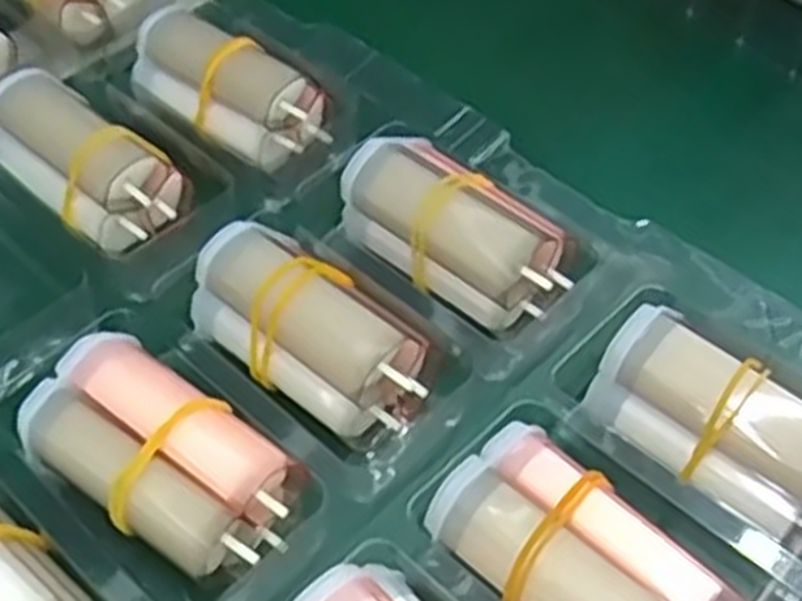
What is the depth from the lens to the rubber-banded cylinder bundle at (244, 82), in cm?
32.7
